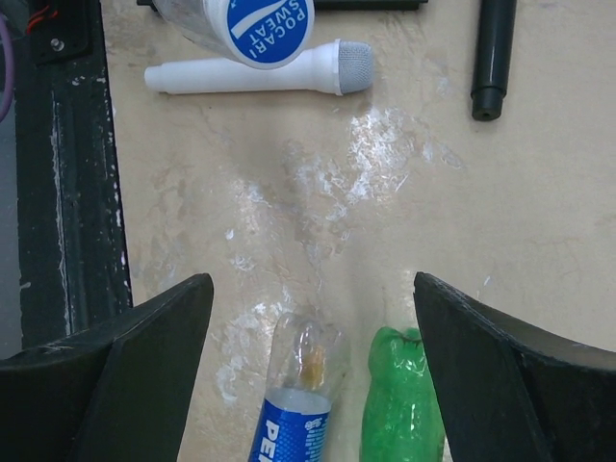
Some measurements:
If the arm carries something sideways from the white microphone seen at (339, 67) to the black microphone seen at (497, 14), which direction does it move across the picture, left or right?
Right.
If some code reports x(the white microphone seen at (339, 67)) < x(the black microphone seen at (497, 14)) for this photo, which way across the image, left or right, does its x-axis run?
Right.
